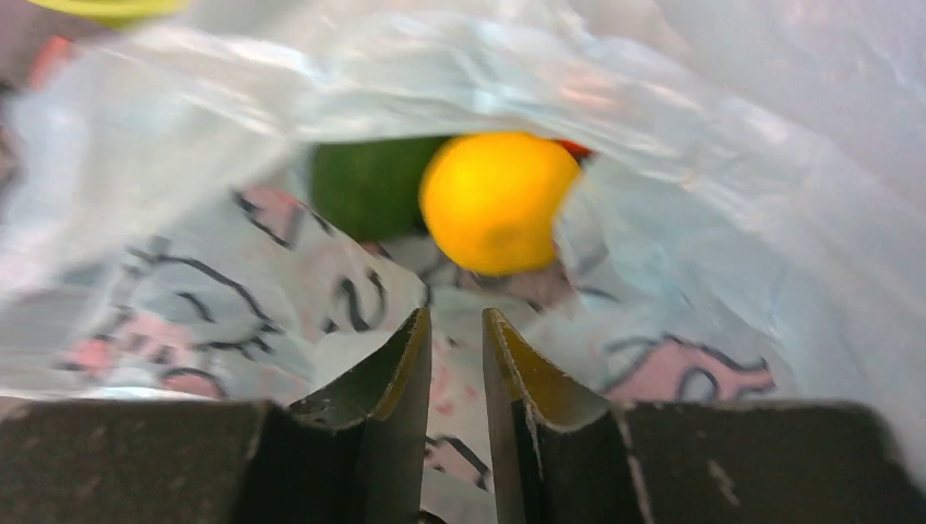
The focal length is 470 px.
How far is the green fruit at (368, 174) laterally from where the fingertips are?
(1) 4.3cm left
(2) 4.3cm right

(1) 4.3cm left

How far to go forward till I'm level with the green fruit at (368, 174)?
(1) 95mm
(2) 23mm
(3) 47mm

(1) 95mm

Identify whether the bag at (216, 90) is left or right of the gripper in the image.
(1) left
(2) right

(1) left

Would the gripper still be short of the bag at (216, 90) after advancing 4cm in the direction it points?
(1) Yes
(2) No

(1) Yes

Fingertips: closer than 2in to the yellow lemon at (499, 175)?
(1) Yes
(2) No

(2) No

